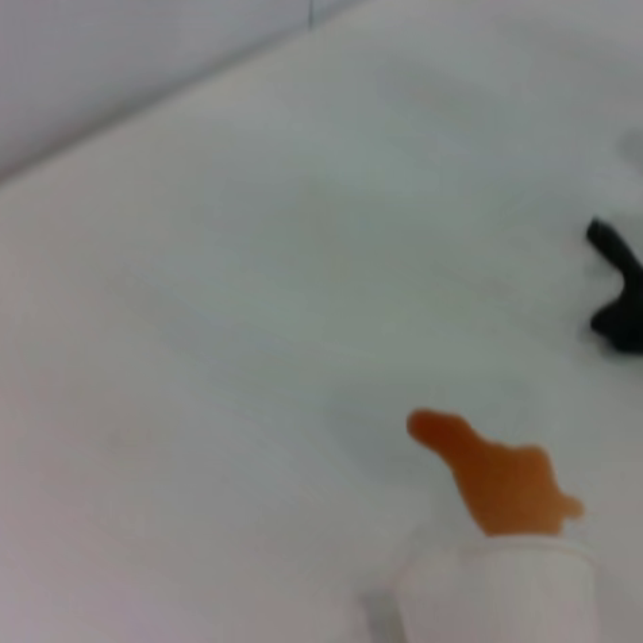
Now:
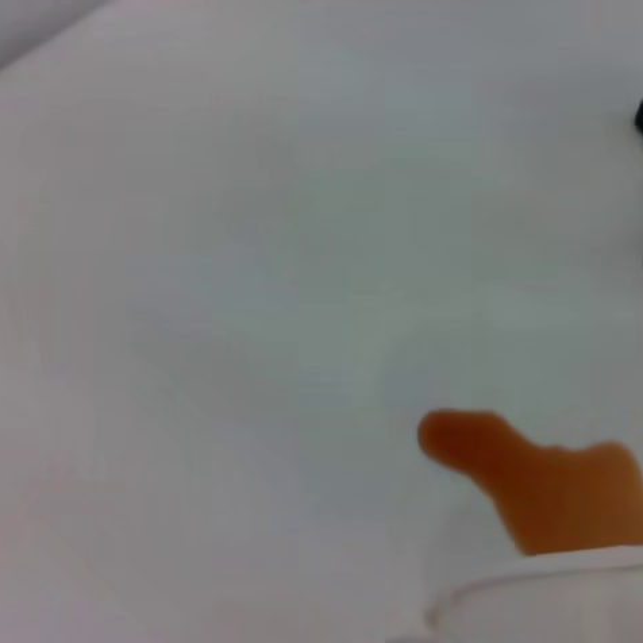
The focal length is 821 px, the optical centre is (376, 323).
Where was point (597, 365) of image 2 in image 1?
[535, 396]
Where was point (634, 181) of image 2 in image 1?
[579, 274]
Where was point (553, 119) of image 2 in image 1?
[528, 219]
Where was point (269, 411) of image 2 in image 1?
[308, 392]
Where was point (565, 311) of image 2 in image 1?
[518, 357]
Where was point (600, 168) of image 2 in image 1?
[557, 260]
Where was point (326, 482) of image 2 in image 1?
[343, 444]
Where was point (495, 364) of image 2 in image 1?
[465, 385]
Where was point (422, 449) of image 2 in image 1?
[410, 432]
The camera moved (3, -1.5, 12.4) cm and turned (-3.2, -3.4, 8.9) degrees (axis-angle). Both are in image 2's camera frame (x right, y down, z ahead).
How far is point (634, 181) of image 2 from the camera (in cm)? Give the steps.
Same point in image 1: (579, 274)
Lens distortion: small
Without the rotation = (579, 274) rotated by (3.2, 3.4, -8.9) degrees = (619, 191)
Shift in x = 619 - 634 = -15 px
Pixels from centre = 619 - 376 = 243 px
Depth = (focal length · move right - pixels from centre · move ahead) / shift = (821 · 3 - 243 · 12.4) / (-15) = (2463 - 3013.2) / (-15) = -550.2 / (-15) = 36.7 cm
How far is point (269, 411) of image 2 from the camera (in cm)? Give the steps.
Same point in image 1: (308, 392)
Lens distortion: small
Without the rotation = (308, 392) rotated by (3.2, 3.4, -8.9) degrees = (365, 352)
Shift in x = 365 - 269 = 96 px
Pixels from centre = 365 - 376 = -11 px
Depth = (focal length · move right - pixels from centre · move ahead) / shift = (821 · 3 - (-11) · 12.4) / 96 = (2463 - (-136.4)) / 96 = 2599.4 / 96 = 27.1 cm
